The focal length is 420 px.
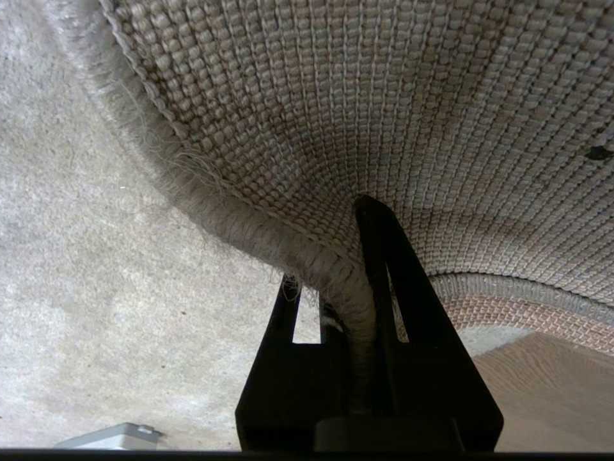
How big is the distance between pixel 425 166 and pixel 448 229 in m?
0.037

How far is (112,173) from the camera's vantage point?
210 mm

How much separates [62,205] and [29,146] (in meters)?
0.041

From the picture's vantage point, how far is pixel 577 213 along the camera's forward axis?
16.2cm

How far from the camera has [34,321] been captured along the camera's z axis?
32.8 cm

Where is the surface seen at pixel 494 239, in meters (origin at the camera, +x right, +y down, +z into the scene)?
(0.083, 0.004, 0.184)

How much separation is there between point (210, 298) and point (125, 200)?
104 mm

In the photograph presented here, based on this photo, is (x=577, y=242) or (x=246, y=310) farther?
(x=246, y=310)

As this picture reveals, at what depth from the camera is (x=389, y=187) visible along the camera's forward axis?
6.55 inches

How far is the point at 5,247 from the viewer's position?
0.255 m

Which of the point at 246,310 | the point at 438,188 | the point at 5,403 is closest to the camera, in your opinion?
the point at 438,188

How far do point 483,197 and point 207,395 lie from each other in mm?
382

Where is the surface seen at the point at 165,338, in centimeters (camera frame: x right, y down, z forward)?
(-11.7, 9.0, 34.9)

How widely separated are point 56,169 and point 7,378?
323mm

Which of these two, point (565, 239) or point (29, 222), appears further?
point (29, 222)

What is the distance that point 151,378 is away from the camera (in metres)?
0.414

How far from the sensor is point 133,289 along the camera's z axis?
11.46 inches

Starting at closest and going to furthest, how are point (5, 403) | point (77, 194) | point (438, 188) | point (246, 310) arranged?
point (438, 188), point (77, 194), point (246, 310), point (5, 403)

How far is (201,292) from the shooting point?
0.295 m

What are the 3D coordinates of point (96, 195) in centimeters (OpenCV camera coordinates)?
(-11.1, -1.8, 22.2)

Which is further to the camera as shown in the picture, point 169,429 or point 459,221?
point 169,429

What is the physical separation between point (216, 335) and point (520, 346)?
24.5 cm

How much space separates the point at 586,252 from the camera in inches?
6.96
